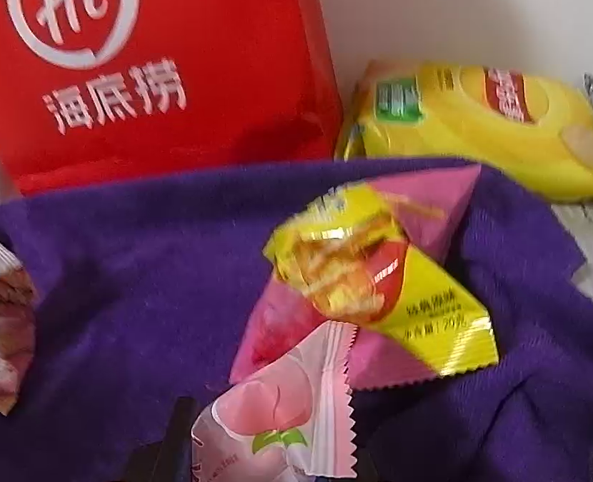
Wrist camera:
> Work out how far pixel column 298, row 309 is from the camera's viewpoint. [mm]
roughly 147 mm
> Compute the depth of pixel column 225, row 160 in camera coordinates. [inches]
roughly 9.2 in
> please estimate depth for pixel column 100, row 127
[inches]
roughly 9.1 in
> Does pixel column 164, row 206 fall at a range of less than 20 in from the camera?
yes
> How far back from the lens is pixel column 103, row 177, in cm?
roughly 25.4 cm
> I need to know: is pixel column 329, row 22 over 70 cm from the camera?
no
